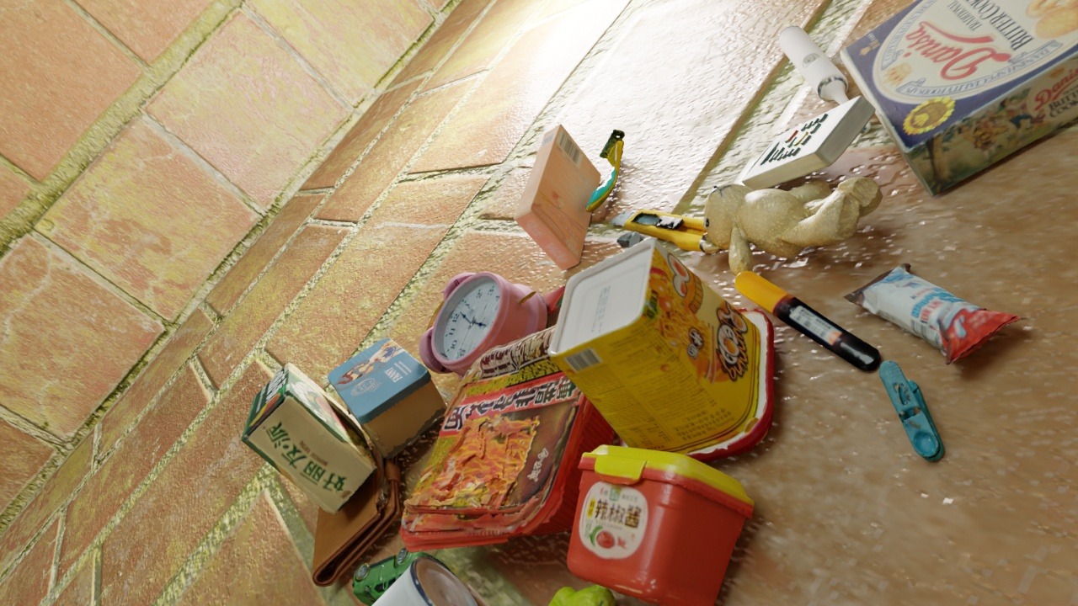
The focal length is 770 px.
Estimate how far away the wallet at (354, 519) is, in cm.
76.2
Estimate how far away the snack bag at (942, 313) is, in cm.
44.5
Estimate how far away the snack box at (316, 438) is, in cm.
80.9
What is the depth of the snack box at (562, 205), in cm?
84.2
